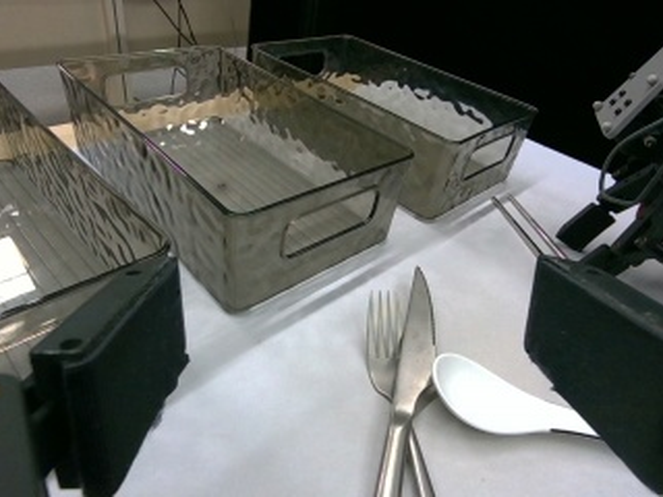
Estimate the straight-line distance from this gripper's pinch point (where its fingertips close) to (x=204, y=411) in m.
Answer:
0.151

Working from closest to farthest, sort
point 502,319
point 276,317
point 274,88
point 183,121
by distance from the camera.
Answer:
point 276,317
point 502,319
point 274,88
point 183,121

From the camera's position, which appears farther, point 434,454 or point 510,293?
point 510,293

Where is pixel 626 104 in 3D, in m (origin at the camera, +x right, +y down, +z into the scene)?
(0.201, -0.098, 0.309)

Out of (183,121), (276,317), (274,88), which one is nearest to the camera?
(276,317)

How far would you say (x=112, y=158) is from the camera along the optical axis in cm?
33.5

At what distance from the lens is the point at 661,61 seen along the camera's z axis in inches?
11.63

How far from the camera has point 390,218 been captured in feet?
1.123

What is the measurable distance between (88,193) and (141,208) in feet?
0.218

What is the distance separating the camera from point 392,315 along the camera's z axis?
296 millimetres

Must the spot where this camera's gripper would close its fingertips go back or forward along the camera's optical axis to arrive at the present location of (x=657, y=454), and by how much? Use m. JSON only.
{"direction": "back", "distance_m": 0.042}

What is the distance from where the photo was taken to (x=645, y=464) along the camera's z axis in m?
0.075

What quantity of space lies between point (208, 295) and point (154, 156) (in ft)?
0.305

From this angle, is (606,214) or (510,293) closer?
(510,293)

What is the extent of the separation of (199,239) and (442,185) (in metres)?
0.202

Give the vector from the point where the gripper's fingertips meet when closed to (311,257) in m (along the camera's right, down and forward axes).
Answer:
(-0.020, -0.001, 0.184)

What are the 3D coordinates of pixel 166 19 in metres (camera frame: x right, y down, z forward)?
(-0.547, -0.760, 1.472)

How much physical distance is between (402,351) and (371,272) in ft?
0.264

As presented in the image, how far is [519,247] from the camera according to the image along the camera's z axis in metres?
0.382

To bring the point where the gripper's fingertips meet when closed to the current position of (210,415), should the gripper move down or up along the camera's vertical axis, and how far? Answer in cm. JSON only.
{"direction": "down", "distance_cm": 7.6}

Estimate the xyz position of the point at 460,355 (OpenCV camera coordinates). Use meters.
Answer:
(0.080, 0.066, 0.279)

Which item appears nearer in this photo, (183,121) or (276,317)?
(276,317)

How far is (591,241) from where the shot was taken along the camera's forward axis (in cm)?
40.1

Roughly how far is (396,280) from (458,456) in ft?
0.423

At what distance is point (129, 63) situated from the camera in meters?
0.398

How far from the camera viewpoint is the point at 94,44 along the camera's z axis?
139.4 cm

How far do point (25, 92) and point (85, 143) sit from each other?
4.170ft
